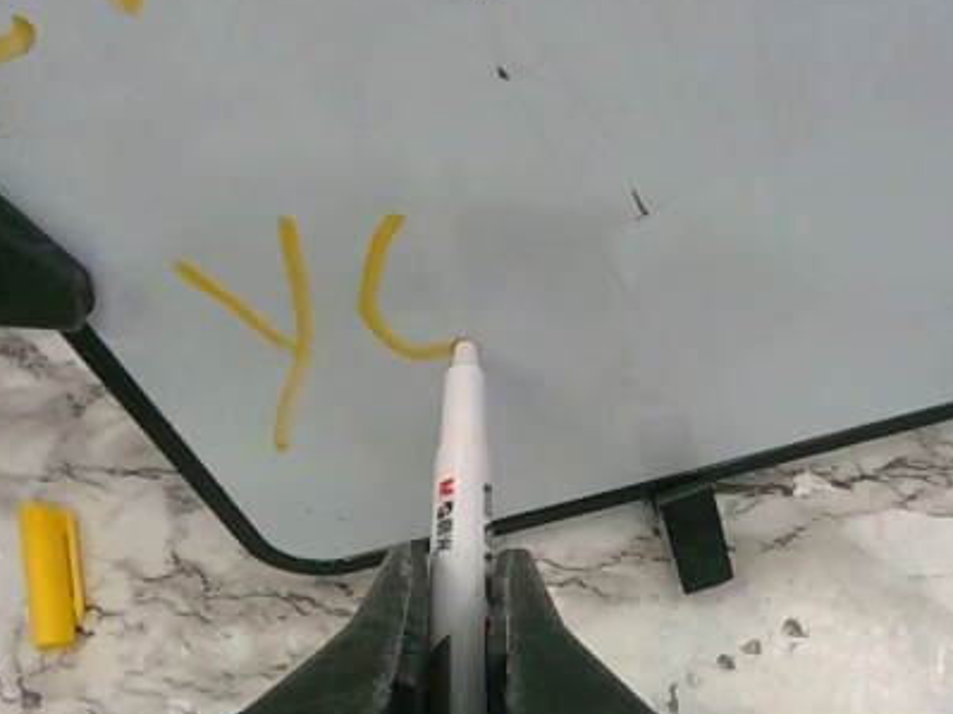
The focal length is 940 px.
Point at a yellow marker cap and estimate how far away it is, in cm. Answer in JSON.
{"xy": [46, 528], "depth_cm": 26.6}
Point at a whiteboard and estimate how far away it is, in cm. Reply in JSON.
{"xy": [763, 158], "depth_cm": 16.4}
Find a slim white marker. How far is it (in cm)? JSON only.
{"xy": [462, 490], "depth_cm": 15.4}
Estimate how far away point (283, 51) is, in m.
0.14
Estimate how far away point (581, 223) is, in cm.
17.0
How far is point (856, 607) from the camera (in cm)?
23.2
